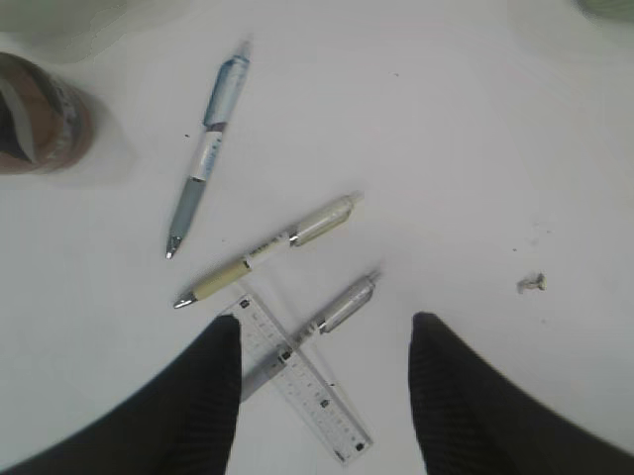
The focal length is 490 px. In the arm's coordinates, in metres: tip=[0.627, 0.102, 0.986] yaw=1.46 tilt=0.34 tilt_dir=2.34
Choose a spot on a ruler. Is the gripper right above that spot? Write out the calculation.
Ruler: pixel (307, 385)
Going straight down, the gripper lands at: (252, 233)
Error right in the image ~ 0.039 m
Error up in the image ~ -0.111 m
Image right, in the arm's axes = (cos(yaw), sin(yaw)) = (cos(1.46), sin(1.46)) = (0.111, 0.994)
Image up, in the arm's axes = (-sin(yaw), cos(yaw)) = (-0.994, 0.111)
Move = error right * image right + error up * image up = 0.039 * (0.111, 0.994) + (-0.111) * (-0.994, 0.111) = (0.115, 0.026) m
Target = tip + move = (0.627, 0.102) + (0.115, 0.026) = (0.742, 0.128) m
Distance to move = sqrt(0.115**2 + 0.026**2) = 0.118 m
Lined up (within 0.02 m)? 0.118 >= 0.02, so no
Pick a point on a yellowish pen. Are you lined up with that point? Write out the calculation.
Yellowish pen: pixel (267, 247)
Going straight down, the gripper lands at: (252, 233)
Error right in the image ~ 0.009 m
Error up in the image ~ -0.009 m
Image right, in the arm's axes = (cos(yaw), sin(yaw)) = (cos(1.46), sin(1.46)) = (0.111, 0.994)
Image up, in the arm's axes = (-sin(yaw), cos(yaw)) = (-0.994, 0.111)
Move = error right * image right + error up * image up = 0.009 * (0.111, 0.994) + (-0.009) * (-0.994, 0.111) = (0.010, 0.008) m
Target = tip + move = (0.627, 0.102) + (0.010, 0.008) = (0.637, 0.110) m
Distance to move = sqrt(0.010**2 + 0.008**2) = 0.013 m
Lined up (within 0.02 m)? 0.013 < 0.02, so yes
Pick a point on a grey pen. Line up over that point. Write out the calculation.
Grey pen: pixel (322, 322)
Going straight down, the gripper lands at: (252, 233)
Error right in the image ~ 0.047 m
Error up in the image ~ -0.063 m
Image right, in the arm's axes = (cos(yaw), sin(yaw)) = (cos(1.46), sin(1.46)) = (0.111, 0.994)
Image up, in the arm's axes = (-sin(yaw), cos(yaw)) = (-0.994, 0.111)
Move = error right * image right + error up * image up = 0.047 * (0.111, 0.994) + (-0.063) * (-0.994, 0.111) = (0.068, 0.040) m
Target = tip + move = (0.627, 0.102) + (0.068, 0.040) = (0.695, 0.142) m
Distance to move = sqrt(0.068**2 + 0.040**2) = 0.079 m
Lined up before moving (within 0.02 m)? 0.079 >= 0.02, so no
